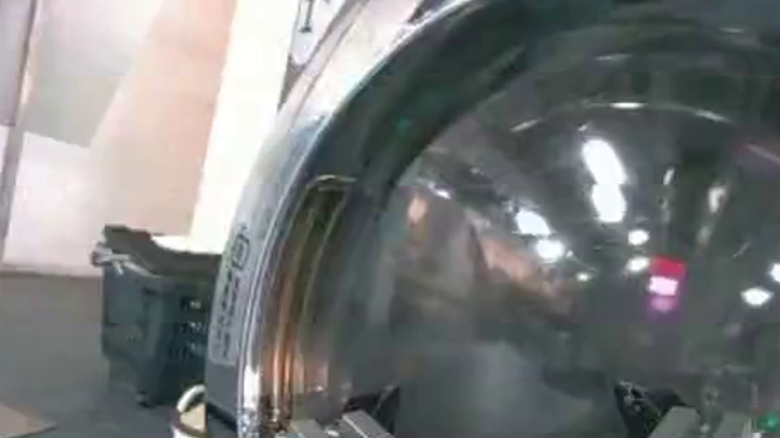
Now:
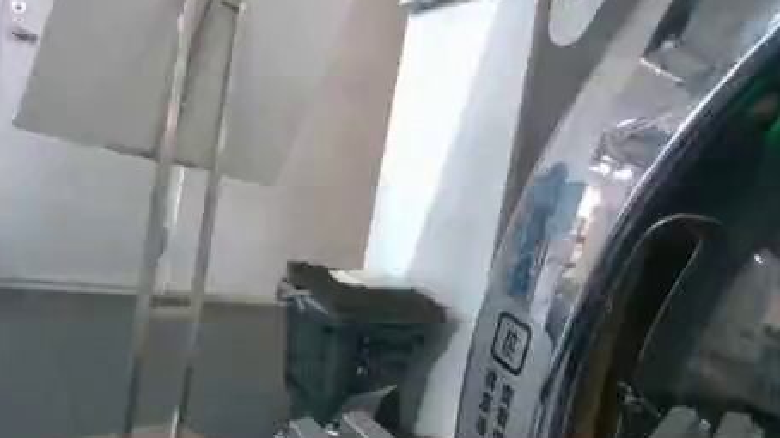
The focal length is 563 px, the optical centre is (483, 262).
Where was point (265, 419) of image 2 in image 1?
[80, 385]
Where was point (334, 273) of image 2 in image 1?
[157, 239]
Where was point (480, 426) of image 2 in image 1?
[224, 304]
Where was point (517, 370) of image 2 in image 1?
[242, 266]
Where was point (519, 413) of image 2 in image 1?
[243, 291]
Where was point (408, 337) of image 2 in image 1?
hidden
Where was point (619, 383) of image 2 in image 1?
[304, 274]
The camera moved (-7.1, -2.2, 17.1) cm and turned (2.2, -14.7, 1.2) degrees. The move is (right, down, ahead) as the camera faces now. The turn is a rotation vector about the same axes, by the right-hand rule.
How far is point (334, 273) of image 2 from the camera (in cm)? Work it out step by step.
In image 1: (157, 239)
Lens distortion: small
Without the rotation = (157, 239) rotated by (-2.2, 14.7, -1.2) degrees = (328, 267)
Parallax in x = 328 - 334 = -6 px, too small to triangulate
Depth by eye: about 175.9 cm
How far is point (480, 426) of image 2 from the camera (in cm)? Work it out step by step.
In image 1: (224, 304)
Lens distortion: small
Without the rotation = (224, 304) rotated by (-2.2, 14.7, -1.2) degrees = (384, 325)
Parallax in y = 325 - 426 = -101 px
Pixels from centre = 325 - 262 = 63 px
Depth = (focal length * move down - pixels from centre * move ahead) / parallax = (563 * (-2.2) - 63 * 17.1) / (-101) = (-1238.6 - 1077.3) / (-101) = -2315.9 / (-101) = 22.9 cm
